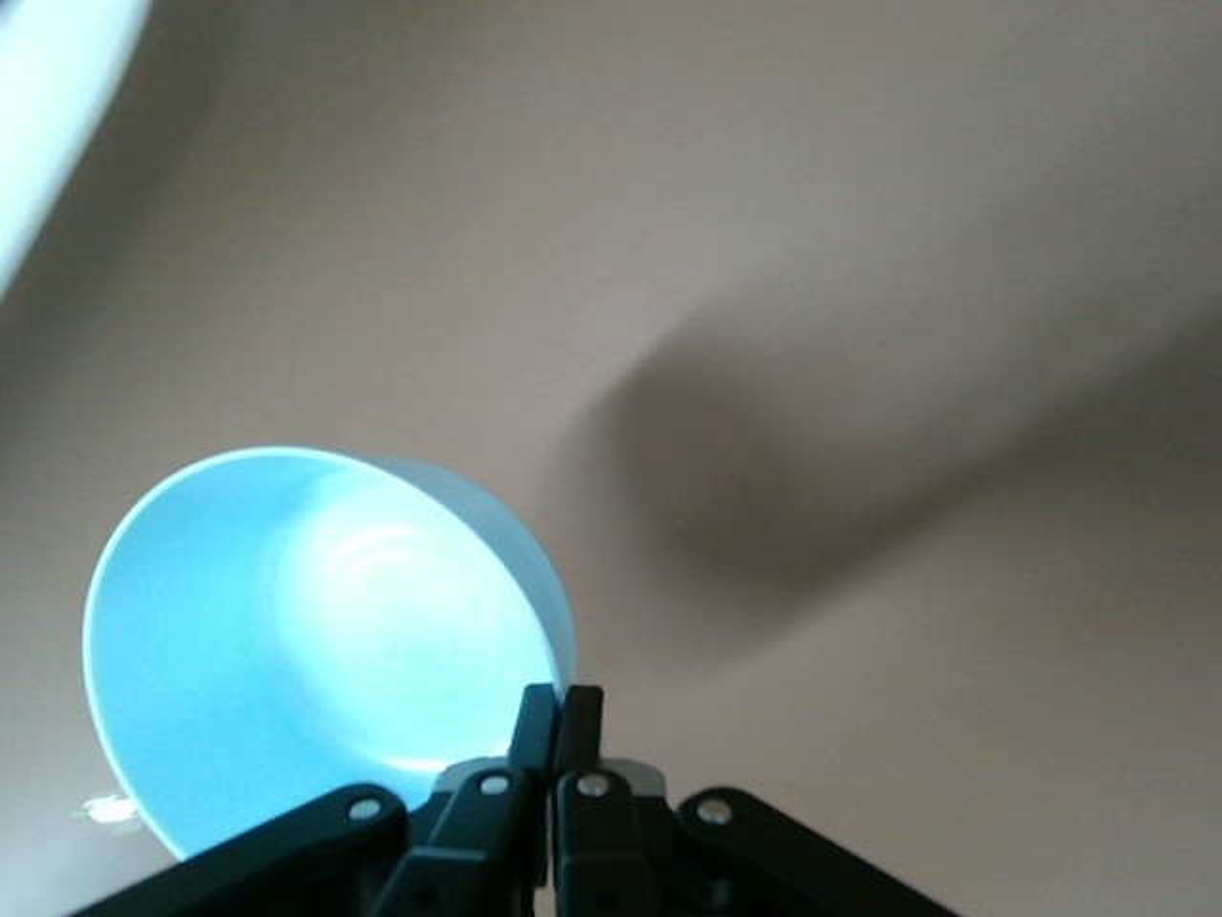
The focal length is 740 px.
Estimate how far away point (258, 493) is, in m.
0.180
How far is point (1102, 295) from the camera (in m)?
0.230
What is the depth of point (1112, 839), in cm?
26.6
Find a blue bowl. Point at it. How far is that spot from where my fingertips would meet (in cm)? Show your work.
Where the fingertips would meet: pixel (567, 730), depth ≈ 16.4 cm
Blue bowl: pixel (316, 621), depth ≈ 20.2 cm
Forward = object depth − fingertip depth = 20.2 − 16.4 = 3.8 cm
Right of the fingertips ≈ -7.1 cm
Down from the fingertips ≈ -1.6 cm
Total distance = √(forward² + right² + down²) = √(3.8² + (-7.1)² + (-1.6)²) = 8.2 cm
